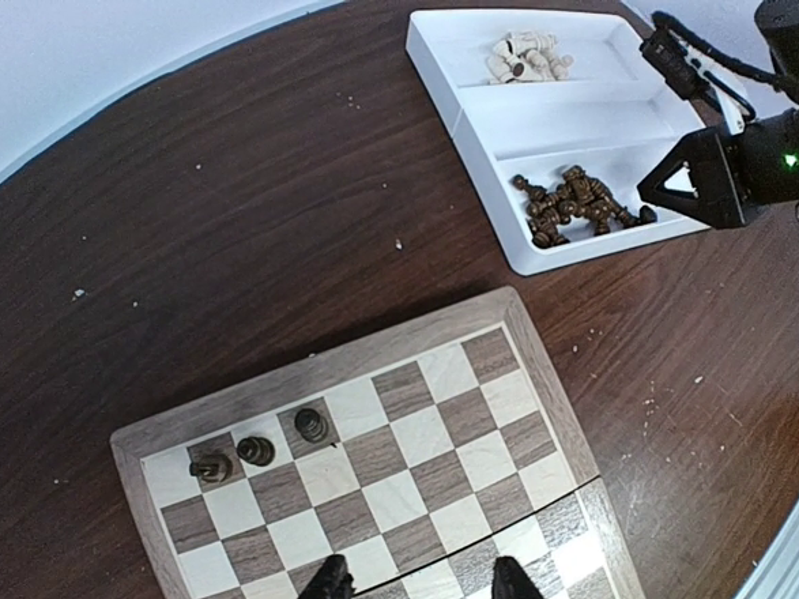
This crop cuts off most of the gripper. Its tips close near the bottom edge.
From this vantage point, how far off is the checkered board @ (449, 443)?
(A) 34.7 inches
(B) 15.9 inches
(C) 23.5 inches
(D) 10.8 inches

(D) 10.8 inches

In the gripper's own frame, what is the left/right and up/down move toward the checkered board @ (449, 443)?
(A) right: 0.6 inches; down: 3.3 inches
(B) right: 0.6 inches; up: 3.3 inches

(A) right: 0.6 inches; down: 3.3 inches

